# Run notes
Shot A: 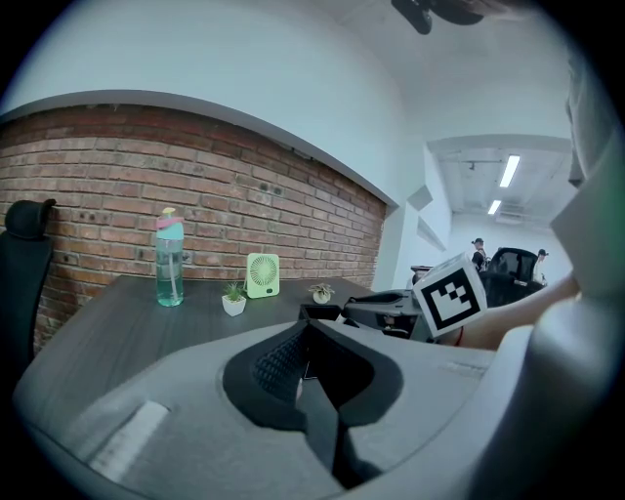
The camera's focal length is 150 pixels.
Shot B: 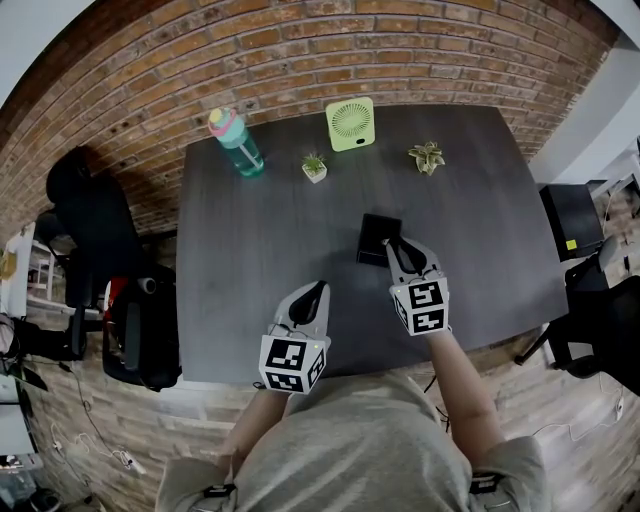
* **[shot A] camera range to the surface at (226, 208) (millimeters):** 561
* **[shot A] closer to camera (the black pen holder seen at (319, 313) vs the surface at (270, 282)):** black pen holder seen at (319, 313)
